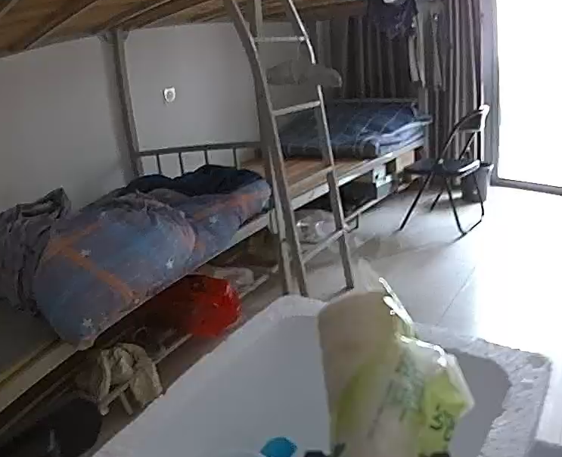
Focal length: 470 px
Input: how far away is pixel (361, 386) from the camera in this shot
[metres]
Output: 0.10 m.
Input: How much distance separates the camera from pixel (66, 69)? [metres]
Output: 2.11 m.
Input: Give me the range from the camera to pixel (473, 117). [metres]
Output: 2.51 m.
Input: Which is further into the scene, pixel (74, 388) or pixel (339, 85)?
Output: Pixel (339, 85).
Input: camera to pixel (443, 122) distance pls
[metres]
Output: 3.34 m.
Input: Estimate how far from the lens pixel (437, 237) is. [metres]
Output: 2.61 m.
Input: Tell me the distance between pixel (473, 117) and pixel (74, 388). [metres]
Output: 2.43 m.
